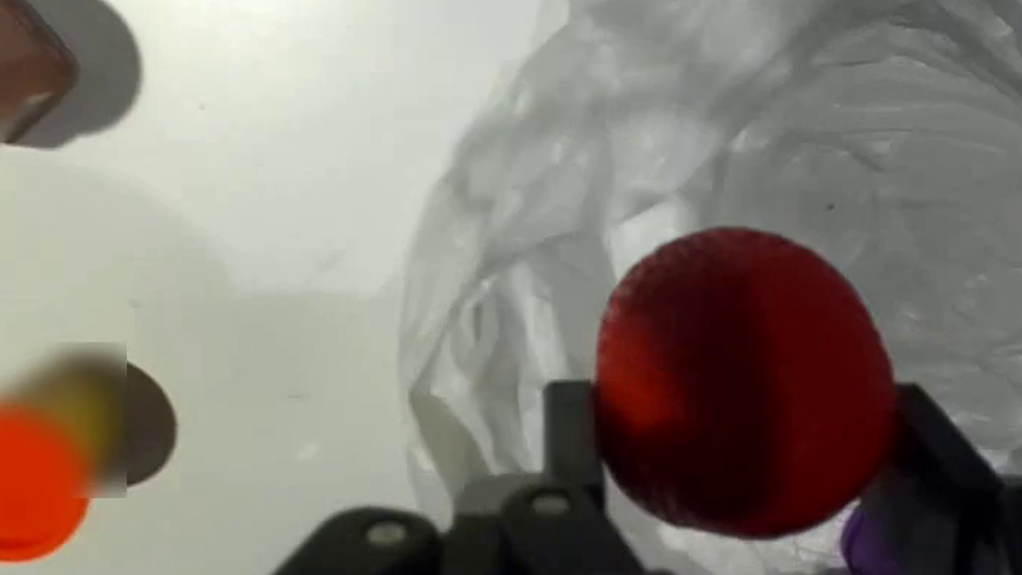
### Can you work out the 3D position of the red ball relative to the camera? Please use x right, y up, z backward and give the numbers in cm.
2.7, -0.8, -14.4

